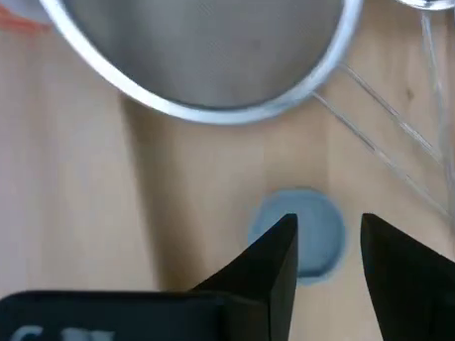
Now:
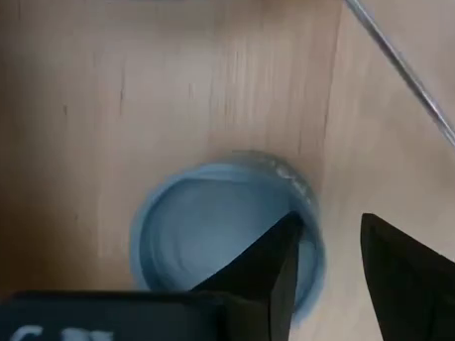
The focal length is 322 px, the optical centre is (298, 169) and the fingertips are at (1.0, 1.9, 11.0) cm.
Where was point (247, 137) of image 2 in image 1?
[288, 180]
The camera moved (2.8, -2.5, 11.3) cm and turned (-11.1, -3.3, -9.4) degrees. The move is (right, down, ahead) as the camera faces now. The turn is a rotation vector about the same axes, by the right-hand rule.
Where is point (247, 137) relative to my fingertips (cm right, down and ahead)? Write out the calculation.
Same point in image 1: (288, 180)
Lens distortion: small
With the camera's turn undone = (288, 180) rotated by (11.1, 3.3, 9.4) degrees = (310, 117)
Disparity in x = 310 - 247 = 63 px
Pixels from centre = 310 - 298 = 12 px
Depth = (focal length * move right - pixels from centre * move ahead) / disparity = (322 * 2.8 - 12 * 11.3) / 63 = (901.6 - 135.6) / 63 = 766 / 63 = 12.2 cm
Right of the camera = (x - centre x) * depth / focal length = (247 - 298) * 12.2 / 322 = -1.9 cm
Down from the camera = (y - centre y) * depth / focal length = (137 - 169) * 12.2 / 322 = -1.2 cm
Offset = (right, down, depth) - fingertips = (-1.9, -1.2, 12.2) - (1.0, 1.9, 11.0) = (-2.9, -3.1, 1.2) cm
If I closed now, would that point be between the fingertips? no
